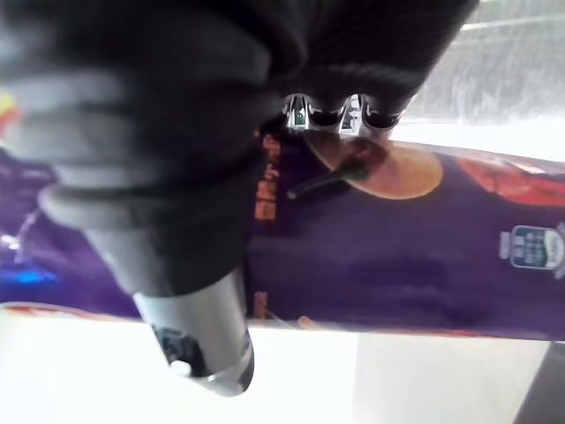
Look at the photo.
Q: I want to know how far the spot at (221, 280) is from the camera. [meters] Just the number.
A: 0.067
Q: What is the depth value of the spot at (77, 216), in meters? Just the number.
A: 0.052
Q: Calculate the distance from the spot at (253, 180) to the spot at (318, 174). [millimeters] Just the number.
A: 39
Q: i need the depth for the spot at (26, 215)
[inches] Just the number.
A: 3.1
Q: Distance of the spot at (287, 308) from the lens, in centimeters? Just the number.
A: 8.6
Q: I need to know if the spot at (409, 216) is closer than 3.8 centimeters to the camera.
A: Nope.
